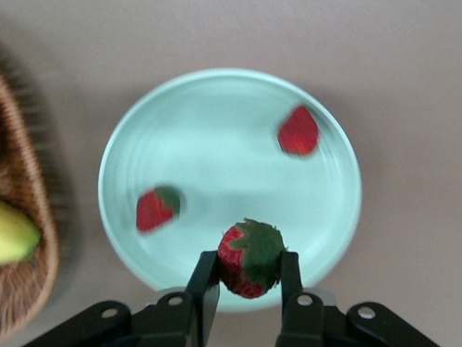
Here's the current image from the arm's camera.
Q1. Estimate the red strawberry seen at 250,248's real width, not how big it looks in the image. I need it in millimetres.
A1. roughly 26 mm

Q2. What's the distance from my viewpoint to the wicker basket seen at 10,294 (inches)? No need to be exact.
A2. roughly 12 in

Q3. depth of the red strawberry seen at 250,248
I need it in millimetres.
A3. roughly 147 mm

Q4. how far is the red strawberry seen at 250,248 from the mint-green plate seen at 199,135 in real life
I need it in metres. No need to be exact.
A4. roughly 0.15 m

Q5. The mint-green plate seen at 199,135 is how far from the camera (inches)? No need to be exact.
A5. roughly 11 in

